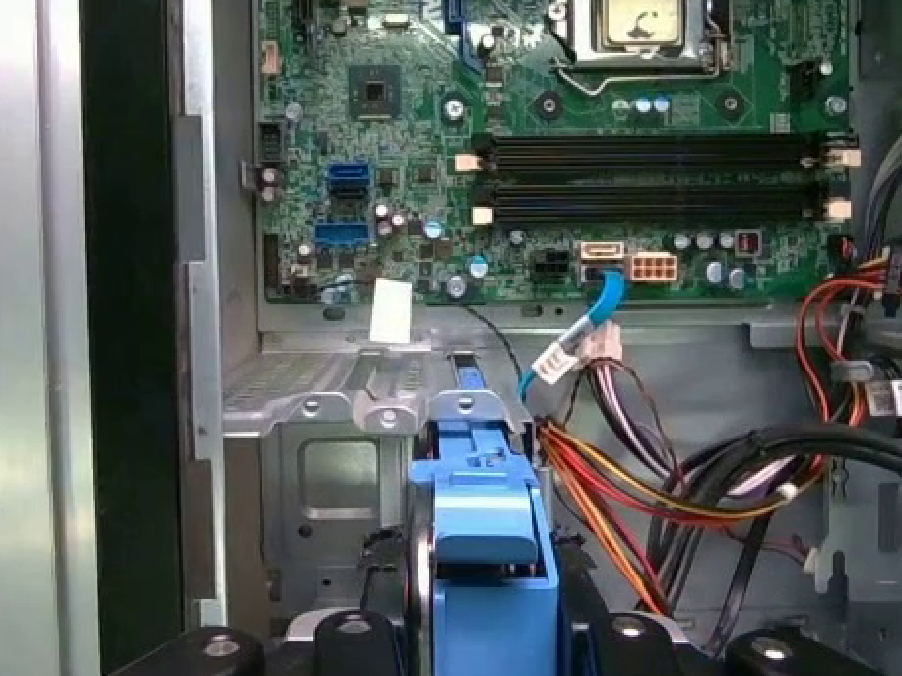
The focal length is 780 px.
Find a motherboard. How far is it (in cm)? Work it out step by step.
Location: (556, 22)
Edge pixels: (258, 47), (847, 47)
Size in pixels = 847 - 258 = 589 px
Actual size ≈ 24.6 cm
Distance = focal length × actual size / size in pixels = 780 × 24.6 / 589 = 32.6 cm
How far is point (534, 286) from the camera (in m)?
0.327
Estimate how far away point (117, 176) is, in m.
0.168
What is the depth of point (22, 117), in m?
0.343
